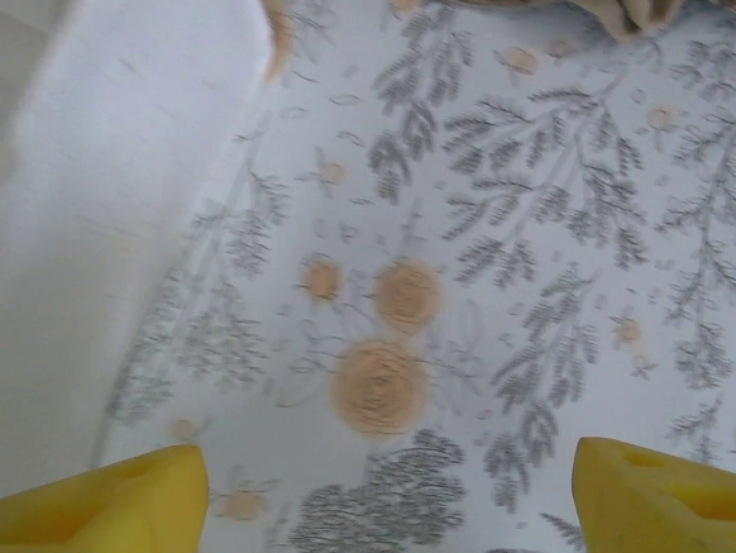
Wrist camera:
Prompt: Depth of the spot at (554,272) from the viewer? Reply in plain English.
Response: The estimated depth of the spot at (554,272) from the camera is 21.5 centimetres.

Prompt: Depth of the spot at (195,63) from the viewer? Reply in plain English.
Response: The estimated depth of the spot at (195,63) from the camera is 17.6 centimetres.

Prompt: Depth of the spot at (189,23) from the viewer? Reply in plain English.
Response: The estimated depth of the spot at (189,23) from the camera is 16.3 centimetres.

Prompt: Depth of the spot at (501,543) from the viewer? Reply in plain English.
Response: The estimated depth of the spot at (501,543) from the camera is 20.5 centimetres.

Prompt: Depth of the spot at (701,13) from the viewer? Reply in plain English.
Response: The estimated depth of the spot at (701,13) from the camera is 22.2 centimetres.

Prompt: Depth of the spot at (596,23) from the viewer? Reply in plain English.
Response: The estimated depth of the spot at (596,23) from the camera is 22.4 centimetres.

